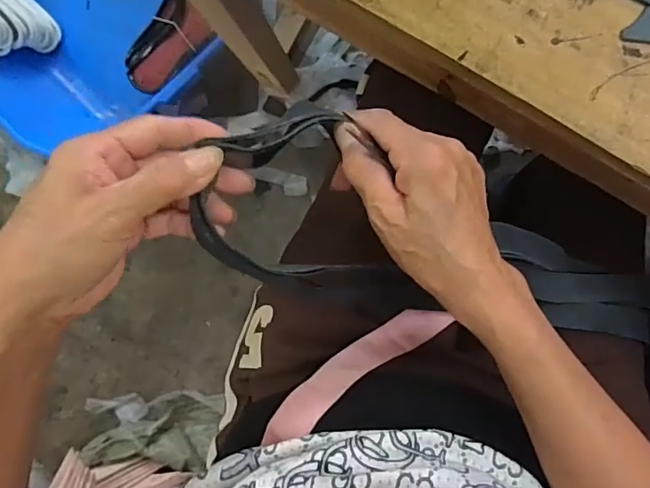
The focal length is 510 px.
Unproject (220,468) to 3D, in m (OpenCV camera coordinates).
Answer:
(-0.063, 0.140, 0.335)

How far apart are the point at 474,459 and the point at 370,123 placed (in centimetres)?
21.0

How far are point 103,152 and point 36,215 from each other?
0.042m

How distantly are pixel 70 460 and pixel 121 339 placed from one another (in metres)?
0.247

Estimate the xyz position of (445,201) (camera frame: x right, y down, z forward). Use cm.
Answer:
(6.4, -2.2, 26.0)

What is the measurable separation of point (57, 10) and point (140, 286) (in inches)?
21.53

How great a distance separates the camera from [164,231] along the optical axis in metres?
0.319

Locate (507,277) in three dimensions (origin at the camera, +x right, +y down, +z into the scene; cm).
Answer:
(10.4, 1.9, 27.6)

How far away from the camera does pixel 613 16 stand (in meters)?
0.297

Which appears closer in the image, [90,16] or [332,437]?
[332,437]

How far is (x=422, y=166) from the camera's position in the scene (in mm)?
258

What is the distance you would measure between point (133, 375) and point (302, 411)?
31.88 inches

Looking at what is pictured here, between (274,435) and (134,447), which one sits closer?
(274,435)

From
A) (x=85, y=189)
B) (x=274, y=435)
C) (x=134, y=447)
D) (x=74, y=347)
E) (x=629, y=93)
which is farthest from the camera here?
(x=74, y=347)

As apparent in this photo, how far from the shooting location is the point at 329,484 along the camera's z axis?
27.0cm

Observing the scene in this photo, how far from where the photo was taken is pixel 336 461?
29.1cm

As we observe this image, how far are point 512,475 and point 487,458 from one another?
0.057 ft

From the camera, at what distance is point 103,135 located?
0.274m

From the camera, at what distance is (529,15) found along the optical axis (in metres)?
0.305

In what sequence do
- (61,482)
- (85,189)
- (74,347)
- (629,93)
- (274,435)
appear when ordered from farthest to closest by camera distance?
(74,347) → (61,482) → (274,435) → (629,93) → (85,189)

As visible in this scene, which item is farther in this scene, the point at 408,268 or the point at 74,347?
the point at 74,347

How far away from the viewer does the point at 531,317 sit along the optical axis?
0.271 metres

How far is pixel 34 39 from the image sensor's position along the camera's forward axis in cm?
97.7
